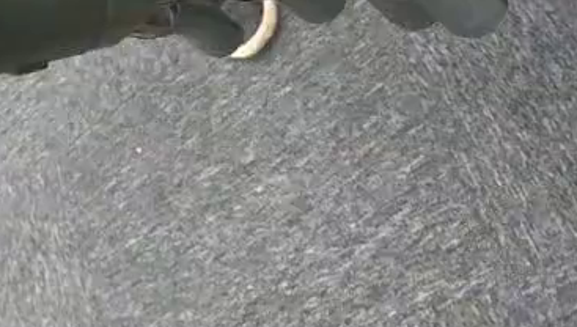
The spot at pixel (x=66, y=121) is how far from the camera?
A. 104.5 centimetres
B. 229.2 centimetres
Answer: A
Has the spot at pixel (x=299, y=129) got more than 40 centimetres of space between it and the camera?
A. No
B. Yes
Answer: B
Distance between the spot at pixel (x=381, y=140) and the spot at pixel (x=321, y=258) please
A. 8.5 centimetres
B. 14.9 centimetres
Answer: B
need distance the spot at pixel (x=299, y=129) to the spot at pixel (x=66, y=121)
A. 41.2 centimetres
B. 9.5 centimetres
C. 19.8 centimetres
Answer: A
What's the distance between the spot at pixel (x=543, y=291) and the spot at pixel (x=145, y=283)?
A. 47.1 centimetres
B. 23.7 centimetres
Answer: A
Depth to the spot at pixel (x=321, y=258), please.
A. 104.9 centimetres
B. 72.7 centimetres
Answer: B
